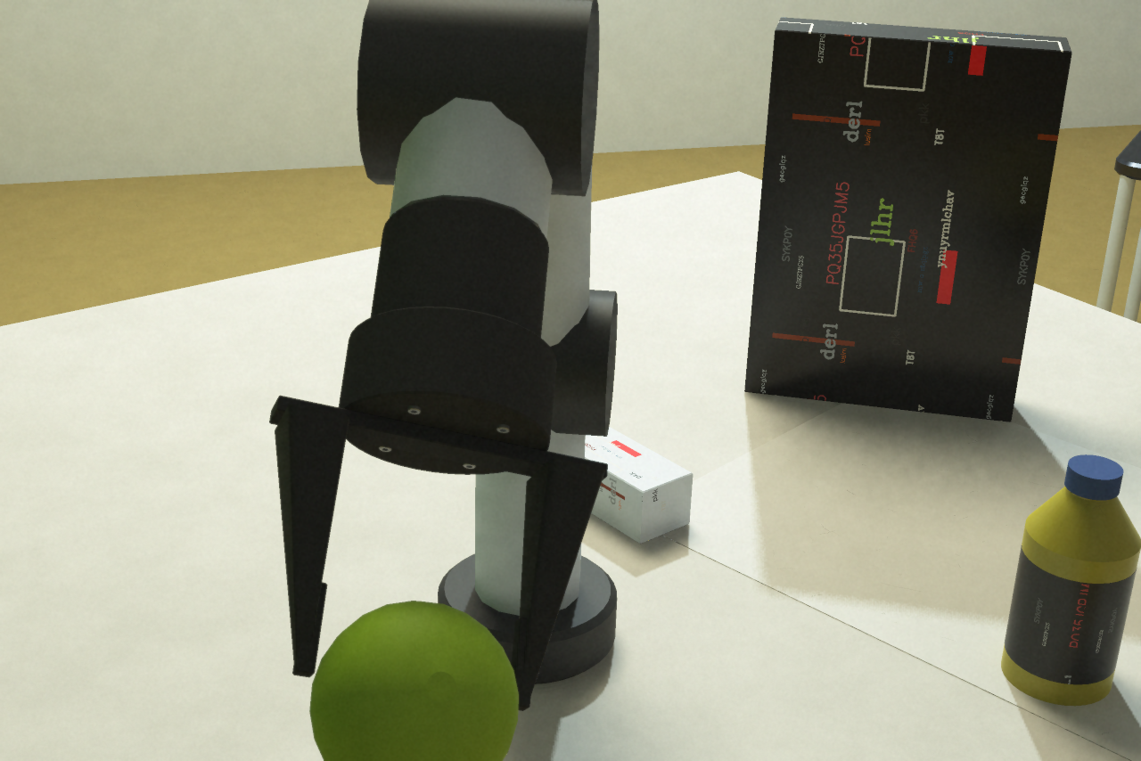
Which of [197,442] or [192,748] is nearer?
[192,748]

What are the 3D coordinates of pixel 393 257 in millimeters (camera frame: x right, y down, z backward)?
(-67, -47, -592)

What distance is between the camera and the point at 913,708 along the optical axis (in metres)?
0.90

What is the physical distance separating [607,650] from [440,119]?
42.0cm

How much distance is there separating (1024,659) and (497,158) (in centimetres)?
49.0

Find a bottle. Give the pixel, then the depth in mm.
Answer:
[1072,588], 873 mm

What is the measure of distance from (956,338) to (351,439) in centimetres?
75.2

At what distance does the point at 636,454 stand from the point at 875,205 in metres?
0.28

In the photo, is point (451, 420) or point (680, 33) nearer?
point (451, 420)

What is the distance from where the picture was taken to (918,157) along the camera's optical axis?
117.2 centimetres

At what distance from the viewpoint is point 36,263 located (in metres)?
3.46

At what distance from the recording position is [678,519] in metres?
1.07

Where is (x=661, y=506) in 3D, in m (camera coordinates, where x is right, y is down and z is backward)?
(0.062, 0.085, -1.056)

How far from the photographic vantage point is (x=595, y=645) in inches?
36.01

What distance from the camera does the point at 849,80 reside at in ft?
3.81

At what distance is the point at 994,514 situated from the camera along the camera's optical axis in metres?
1.11

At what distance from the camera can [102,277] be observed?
11.127ft

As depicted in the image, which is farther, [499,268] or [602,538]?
[602,538]
